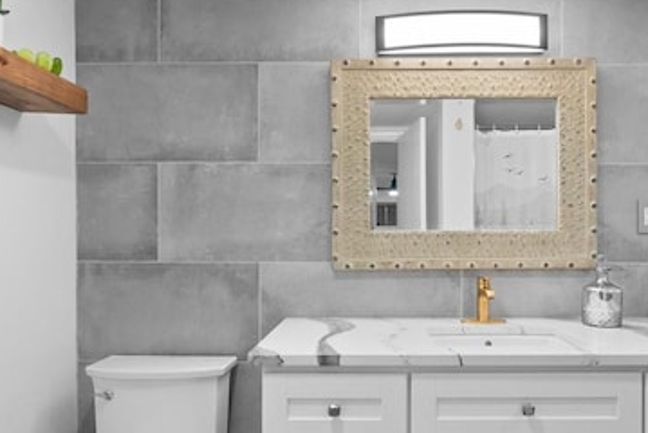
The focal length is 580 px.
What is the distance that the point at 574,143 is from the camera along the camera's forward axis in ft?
7.13

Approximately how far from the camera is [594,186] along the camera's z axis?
2.16 metres

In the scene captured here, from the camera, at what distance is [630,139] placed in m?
2.18

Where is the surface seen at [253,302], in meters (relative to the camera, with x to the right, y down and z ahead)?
(-0.27, 0.33, 2.29)

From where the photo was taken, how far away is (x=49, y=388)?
2.17 meters

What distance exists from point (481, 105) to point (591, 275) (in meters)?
0.78

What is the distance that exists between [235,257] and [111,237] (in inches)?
19.4

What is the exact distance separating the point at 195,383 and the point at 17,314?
0.61m

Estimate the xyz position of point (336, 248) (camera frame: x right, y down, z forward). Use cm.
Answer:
(5, 12, 224)

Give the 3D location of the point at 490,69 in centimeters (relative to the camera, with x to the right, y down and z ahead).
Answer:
(64, -56, 221)

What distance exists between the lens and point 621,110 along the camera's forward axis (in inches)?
86.3

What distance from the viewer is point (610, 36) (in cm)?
220

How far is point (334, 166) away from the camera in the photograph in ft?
7.38

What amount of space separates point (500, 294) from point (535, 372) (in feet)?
2.18

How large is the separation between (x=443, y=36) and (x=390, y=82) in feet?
0.84

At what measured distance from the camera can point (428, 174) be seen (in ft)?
7.31

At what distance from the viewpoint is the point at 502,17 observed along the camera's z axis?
2.18 m

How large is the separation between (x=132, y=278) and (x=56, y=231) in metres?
0.32
